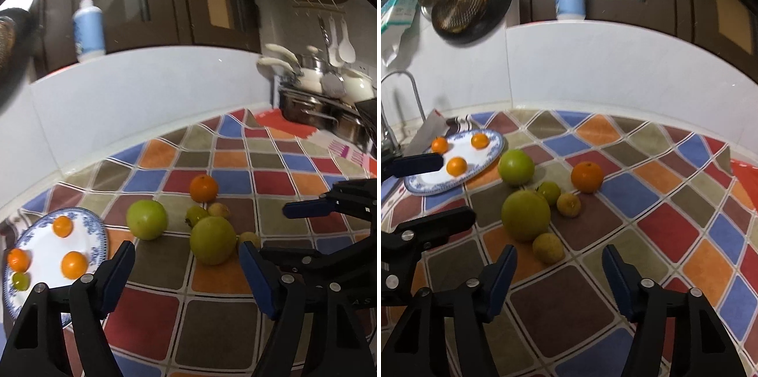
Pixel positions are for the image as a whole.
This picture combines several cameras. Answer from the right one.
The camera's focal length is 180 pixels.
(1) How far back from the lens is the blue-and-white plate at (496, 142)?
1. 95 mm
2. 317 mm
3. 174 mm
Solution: 2
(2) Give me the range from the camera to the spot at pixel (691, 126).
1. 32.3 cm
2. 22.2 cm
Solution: 1
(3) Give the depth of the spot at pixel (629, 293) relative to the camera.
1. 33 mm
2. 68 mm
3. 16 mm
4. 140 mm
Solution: 2
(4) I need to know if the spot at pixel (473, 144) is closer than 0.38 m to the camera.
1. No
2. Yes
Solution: 2
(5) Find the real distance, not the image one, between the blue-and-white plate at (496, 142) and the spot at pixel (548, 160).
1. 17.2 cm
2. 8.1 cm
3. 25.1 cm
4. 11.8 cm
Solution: 4
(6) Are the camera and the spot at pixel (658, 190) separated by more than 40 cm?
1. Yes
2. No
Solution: 2
